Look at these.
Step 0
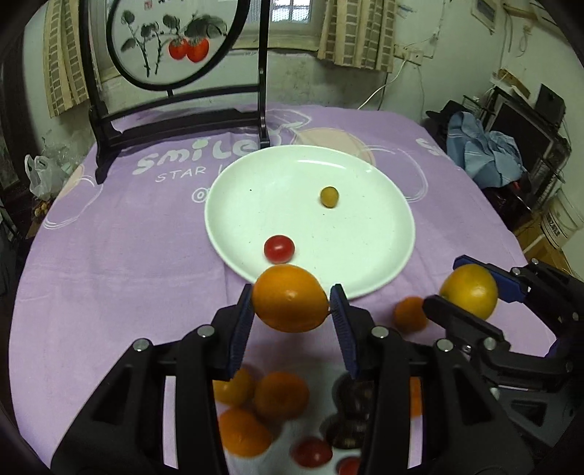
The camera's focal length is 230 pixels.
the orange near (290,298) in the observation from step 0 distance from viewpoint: 0.097 m.
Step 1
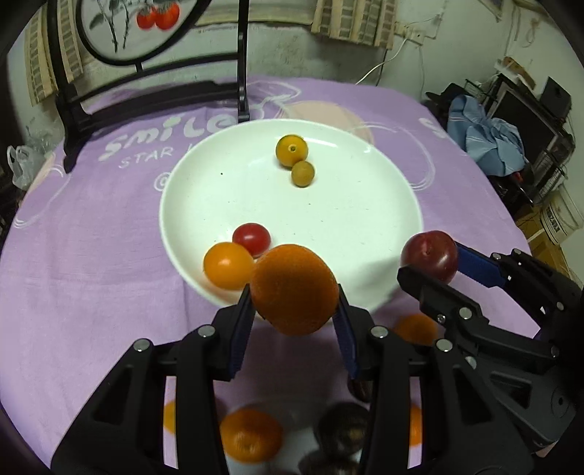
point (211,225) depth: 0.205 m.
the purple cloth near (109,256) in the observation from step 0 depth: 0.218 m.
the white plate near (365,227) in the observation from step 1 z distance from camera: 0.222 m.
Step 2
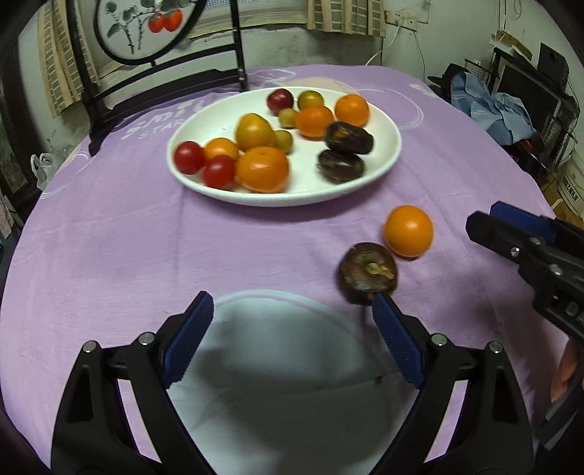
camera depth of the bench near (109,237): 0.175 m.
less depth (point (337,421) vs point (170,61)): Point (337,421).
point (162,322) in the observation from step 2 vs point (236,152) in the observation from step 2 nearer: Point (162,322) in the observation from step 2.
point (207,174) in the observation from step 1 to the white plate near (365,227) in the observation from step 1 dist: 0.181 m.
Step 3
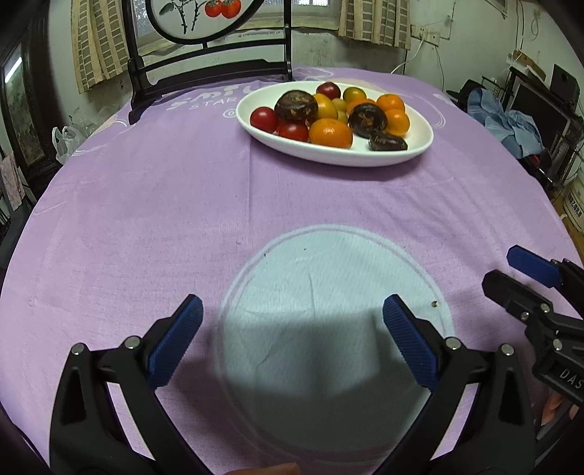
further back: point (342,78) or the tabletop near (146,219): Point (342,78).
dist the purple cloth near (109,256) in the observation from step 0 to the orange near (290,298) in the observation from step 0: 0.264 m.
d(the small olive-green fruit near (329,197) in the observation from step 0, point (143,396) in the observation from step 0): 0.276 m.
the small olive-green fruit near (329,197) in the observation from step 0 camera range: 0.284 m.
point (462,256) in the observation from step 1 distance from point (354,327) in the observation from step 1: 0.096 m.
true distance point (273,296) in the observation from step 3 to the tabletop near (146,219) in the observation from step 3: 0.138 m.
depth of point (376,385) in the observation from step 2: 0.106 m.
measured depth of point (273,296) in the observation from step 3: 0.138 m.
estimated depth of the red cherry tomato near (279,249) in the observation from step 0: 0.220 m.
